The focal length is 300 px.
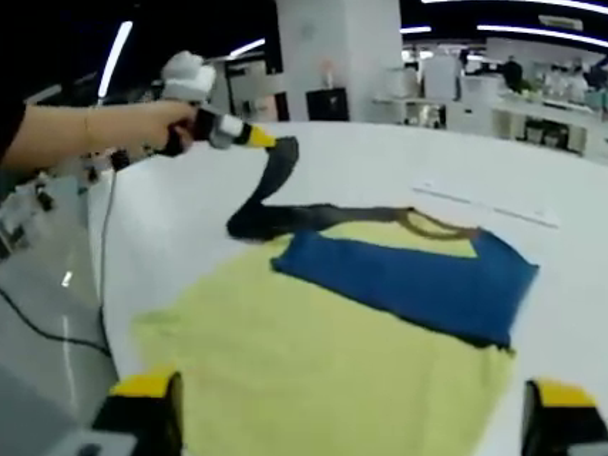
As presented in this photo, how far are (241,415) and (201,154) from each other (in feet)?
4.204

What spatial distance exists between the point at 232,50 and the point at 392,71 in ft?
14.026

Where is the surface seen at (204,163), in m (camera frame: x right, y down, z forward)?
(-0.393, -0.251, 1.109)

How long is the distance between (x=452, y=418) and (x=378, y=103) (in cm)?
318.1

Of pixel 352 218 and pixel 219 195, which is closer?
pixel 352 218

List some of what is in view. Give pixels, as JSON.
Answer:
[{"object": "black sleeve", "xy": [259, 190]}]

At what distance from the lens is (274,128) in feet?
5.177

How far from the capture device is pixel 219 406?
22.4 centimetres

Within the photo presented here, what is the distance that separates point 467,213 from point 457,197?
0.063 metres

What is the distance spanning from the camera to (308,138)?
3.795ft

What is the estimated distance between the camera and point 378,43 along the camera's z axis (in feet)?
9.457

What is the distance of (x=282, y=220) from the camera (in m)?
0.511

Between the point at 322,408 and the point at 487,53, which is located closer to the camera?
the point at 322,408

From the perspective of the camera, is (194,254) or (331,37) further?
(331,37)

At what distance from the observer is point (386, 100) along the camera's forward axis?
2.639 metres

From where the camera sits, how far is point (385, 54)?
298.8 centimetres

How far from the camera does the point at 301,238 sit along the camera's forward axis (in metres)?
0.444

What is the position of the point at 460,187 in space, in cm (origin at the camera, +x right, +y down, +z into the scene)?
(31.1, -8.5, 53.9)
